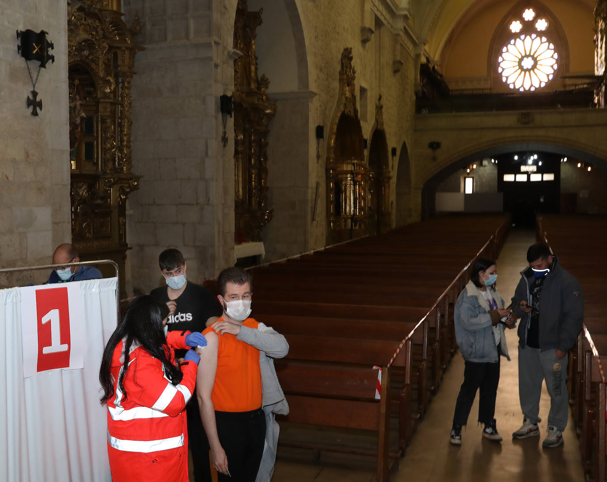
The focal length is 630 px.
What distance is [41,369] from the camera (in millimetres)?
2953

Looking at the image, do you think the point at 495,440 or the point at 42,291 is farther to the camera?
the point at 495,440

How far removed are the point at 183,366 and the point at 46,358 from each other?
0.85 metres

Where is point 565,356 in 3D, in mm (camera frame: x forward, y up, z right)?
(4492, -827, 1871)

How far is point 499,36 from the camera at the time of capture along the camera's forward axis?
31625 millimetres

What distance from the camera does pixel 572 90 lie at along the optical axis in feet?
83.3

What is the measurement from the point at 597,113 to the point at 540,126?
188 centimetres

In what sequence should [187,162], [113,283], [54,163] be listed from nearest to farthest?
1. [113,283]
2. [54,163]
3. [187,162]

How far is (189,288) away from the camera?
11.4 feet

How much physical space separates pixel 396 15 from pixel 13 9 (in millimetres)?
16214

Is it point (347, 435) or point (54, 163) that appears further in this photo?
point (54, 163)

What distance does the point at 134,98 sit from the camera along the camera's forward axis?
900 cm

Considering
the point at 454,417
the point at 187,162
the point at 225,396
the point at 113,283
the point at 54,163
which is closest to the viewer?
the point at 225,396

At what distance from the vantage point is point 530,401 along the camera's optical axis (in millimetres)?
4707

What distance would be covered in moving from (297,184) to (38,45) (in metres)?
7.71

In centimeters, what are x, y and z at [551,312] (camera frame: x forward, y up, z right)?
(445, -51, 175)

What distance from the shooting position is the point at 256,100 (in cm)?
1164

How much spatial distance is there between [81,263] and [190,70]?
5.94 meters

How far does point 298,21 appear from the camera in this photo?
1200 centimetres

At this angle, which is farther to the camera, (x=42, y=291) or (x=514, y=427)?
(x=514, y=427)

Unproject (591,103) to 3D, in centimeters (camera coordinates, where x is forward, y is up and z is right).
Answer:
(2483, 543, 1137)

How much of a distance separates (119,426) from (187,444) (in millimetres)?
376

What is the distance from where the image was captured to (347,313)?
5.70 m
